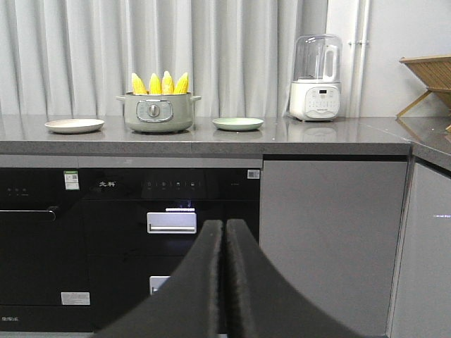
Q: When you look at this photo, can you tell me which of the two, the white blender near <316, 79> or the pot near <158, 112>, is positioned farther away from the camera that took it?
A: the white blender
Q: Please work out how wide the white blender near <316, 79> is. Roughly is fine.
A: 0.2m
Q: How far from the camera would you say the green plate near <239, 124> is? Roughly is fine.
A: 1.3m
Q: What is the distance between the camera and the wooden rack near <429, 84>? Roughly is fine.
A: 1.6m
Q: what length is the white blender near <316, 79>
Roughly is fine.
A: 0.4m
